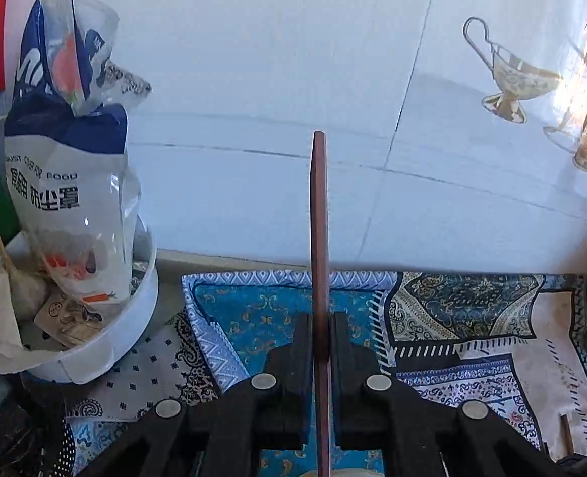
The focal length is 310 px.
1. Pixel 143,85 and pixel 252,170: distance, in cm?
It's about 12.8cm.
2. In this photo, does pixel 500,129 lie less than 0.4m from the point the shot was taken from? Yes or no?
Yes
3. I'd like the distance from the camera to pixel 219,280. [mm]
It's 320mm away.
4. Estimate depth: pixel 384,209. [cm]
Estimated at 29.1cm.
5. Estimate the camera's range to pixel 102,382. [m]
The depth is 0.212m.
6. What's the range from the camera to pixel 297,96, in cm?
Maybe 22.9cm.
